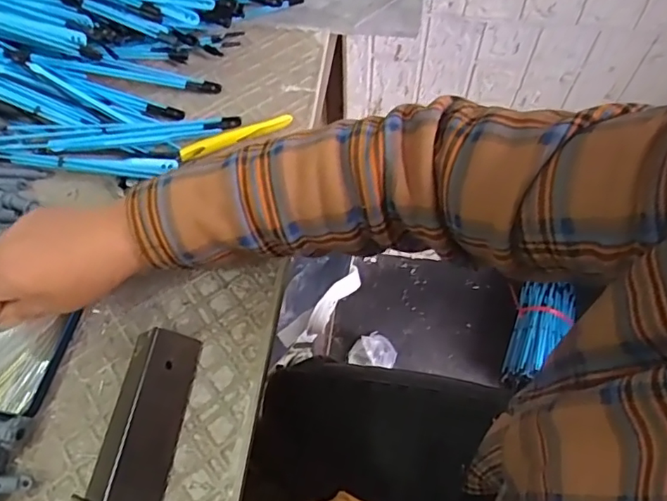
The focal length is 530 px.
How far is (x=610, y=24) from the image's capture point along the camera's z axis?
2.282 feet

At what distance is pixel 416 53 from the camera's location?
0.787 meters

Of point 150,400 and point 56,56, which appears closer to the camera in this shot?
point 150,400

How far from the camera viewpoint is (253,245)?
1.129 ft

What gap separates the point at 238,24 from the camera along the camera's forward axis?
0.572 meters

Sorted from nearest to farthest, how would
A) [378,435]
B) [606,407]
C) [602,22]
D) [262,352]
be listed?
[606,407] → [262,352] → [378,435] → [602,22]

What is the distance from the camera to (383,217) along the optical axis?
13.00 inches

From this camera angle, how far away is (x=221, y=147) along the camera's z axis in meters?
0.479

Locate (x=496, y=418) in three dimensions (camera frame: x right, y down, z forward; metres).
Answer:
(0.153, 0.157, 0.493)

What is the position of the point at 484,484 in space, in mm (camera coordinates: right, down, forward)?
(128, 199, 448)

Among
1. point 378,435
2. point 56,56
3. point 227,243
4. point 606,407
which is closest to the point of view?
point 606,407

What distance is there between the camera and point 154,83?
50.9cm

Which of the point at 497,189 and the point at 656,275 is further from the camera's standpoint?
the point at 497,189

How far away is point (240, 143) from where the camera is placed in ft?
1.583

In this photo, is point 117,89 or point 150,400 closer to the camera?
point 150,400

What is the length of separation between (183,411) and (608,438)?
0.264 meters

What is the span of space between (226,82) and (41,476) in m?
0.378

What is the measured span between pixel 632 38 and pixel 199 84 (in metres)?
0.581

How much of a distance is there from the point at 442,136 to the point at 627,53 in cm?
57.6

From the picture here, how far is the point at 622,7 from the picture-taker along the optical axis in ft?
2.207

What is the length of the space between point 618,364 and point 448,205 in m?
0.123

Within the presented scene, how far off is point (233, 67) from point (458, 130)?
319 millimetres

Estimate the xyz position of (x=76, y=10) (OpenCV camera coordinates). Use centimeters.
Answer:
(-22.3, -20.7, 45.6)
